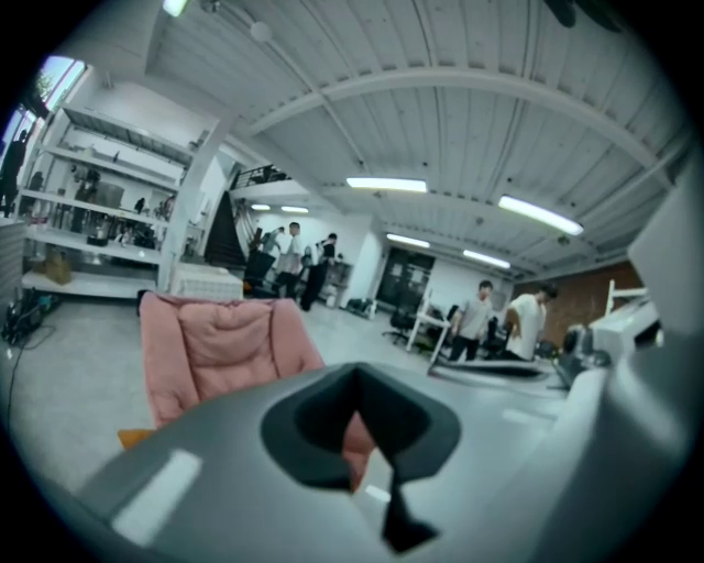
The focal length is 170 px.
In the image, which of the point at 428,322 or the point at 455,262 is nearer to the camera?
the point at 428,322

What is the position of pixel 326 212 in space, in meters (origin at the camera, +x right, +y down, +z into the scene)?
(-0.811, -2.024, 4.595)

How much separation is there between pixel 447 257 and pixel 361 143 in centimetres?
393.1

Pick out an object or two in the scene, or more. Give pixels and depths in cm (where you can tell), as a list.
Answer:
- cushion (134,439)
- chair (216,346): 43.9 cm

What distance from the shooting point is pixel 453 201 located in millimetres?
2445

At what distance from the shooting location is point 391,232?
469.5cm

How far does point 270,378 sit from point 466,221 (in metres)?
3.988

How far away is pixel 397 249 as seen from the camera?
4964mm

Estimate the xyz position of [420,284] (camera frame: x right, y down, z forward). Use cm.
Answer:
(199.3, 7.3, 473.6)

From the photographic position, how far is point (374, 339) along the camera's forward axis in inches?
117.72

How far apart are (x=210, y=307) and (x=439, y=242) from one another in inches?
191.31

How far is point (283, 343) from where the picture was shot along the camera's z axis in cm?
64.6

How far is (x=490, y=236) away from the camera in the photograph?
3.131 metres

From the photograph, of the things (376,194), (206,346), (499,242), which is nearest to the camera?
(206,346)

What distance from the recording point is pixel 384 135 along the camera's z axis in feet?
5.453

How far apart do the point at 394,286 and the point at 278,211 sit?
4.412 meters

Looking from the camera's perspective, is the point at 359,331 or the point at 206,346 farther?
the point at 359,331

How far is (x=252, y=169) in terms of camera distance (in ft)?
14.469
